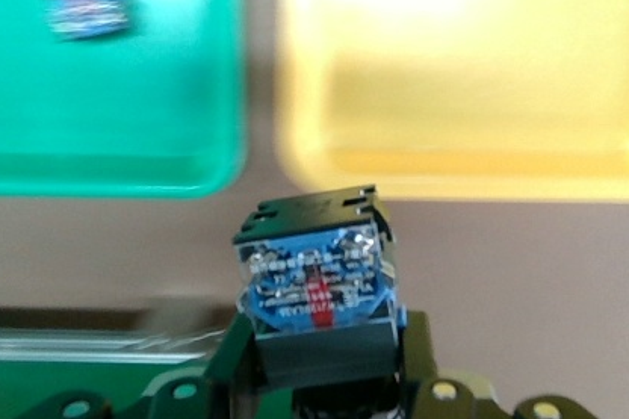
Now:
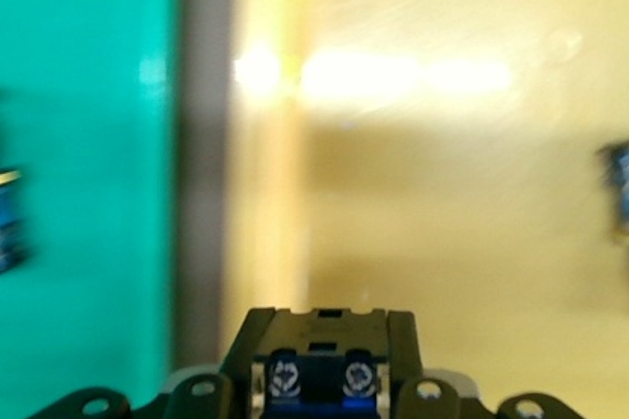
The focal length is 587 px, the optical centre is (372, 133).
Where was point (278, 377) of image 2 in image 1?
moved
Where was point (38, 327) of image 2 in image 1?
[141, 77]
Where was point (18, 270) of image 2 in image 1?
[125, 35]
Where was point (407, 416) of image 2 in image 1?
on the gripper
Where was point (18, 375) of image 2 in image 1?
[128, 111]
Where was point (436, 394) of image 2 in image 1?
on the gripper
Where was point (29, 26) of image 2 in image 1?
out of view
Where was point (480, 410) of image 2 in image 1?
on the gripper
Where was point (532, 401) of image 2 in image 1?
on the gripper
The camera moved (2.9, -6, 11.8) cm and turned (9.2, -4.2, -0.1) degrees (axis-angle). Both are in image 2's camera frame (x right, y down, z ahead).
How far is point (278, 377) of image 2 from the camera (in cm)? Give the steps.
Same point in image 1: it moved, so can't triangulate
Depth by eye ≈ 11.8 cm
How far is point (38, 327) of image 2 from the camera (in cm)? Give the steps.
Same point in image 1: (141, 77)
Lens distortion: small
Corrected for the turn = (141, 77) rotated by (-9.2, 4.2, 0.1) degrees = (190, 171)
Shift in y = 171 − 327 = -156 px
Pixels from centre = 171 − 133 = 38 px
Depth = (focal length × move down − pixels from centre × move ahead) ÷ shift = (587 × (-6) − 38 × 11.8) ÷ (-156) = (-3522 − 448.4) ÷ (-156) = -3970.4 ÷ (-156) = 25.5 cm
